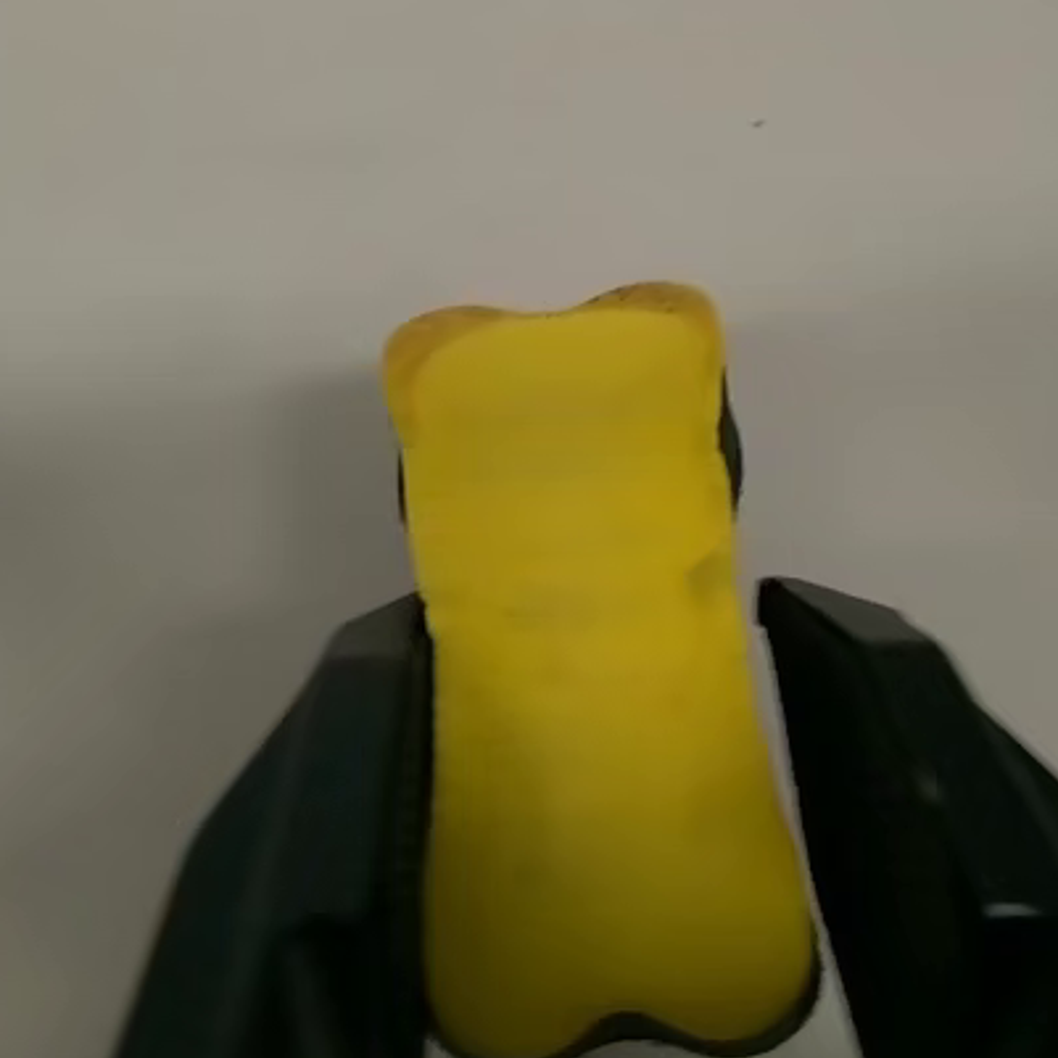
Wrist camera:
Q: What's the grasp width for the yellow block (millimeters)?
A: approx. 26mm
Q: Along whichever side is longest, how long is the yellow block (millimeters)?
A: approx. 62mm
